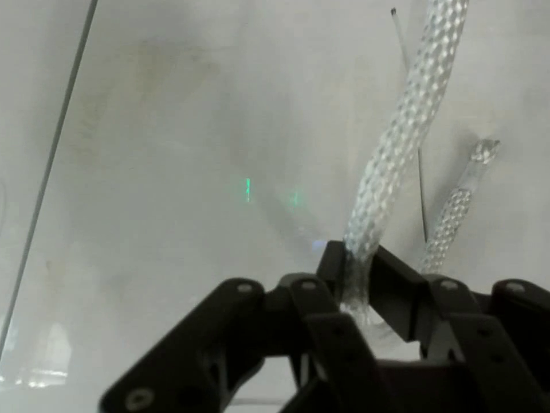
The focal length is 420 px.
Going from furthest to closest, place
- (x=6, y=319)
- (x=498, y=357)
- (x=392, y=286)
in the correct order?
(x=6, y=319) > (x=392, y=286) > (x=498, y=357)

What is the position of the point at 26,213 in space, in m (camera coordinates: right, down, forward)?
(-0.189, 0.005, 0.321)

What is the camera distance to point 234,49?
0.33 meters

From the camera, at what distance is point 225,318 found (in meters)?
0.11

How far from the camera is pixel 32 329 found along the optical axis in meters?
0.32

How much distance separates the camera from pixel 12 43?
36.8 cm

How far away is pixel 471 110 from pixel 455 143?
0.03 m

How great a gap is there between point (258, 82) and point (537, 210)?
0.22 metres

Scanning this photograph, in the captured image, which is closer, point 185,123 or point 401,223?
point 401,223

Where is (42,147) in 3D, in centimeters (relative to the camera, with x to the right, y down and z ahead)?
(-18.4, -4.6, 33.3)

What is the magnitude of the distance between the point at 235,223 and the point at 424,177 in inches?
5.59

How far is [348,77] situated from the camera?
12.58 inches

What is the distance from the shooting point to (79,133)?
333 mm

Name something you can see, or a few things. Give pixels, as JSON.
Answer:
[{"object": "white braided rope", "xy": [402, 138]}]

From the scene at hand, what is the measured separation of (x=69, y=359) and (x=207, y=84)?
0.23 meters

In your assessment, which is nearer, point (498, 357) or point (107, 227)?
point (498, 357)

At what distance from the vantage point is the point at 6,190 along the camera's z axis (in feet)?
1.07

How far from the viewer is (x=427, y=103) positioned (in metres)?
0.15
